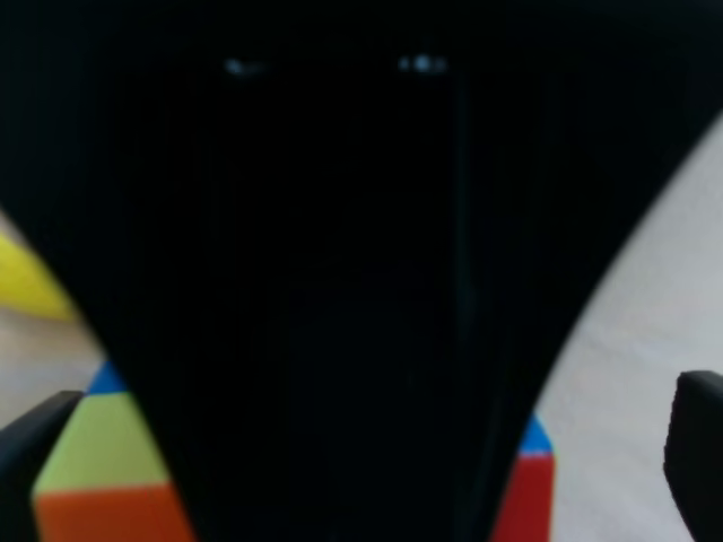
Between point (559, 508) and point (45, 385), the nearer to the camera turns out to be point (559, 508).
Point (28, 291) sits 36.7 cm from the camera.
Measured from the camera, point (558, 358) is 34.4 cm away.
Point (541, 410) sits 34.0 cm from the camera.
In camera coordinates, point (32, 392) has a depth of 38.6 cm.
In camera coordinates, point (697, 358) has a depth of 33.3 cm.
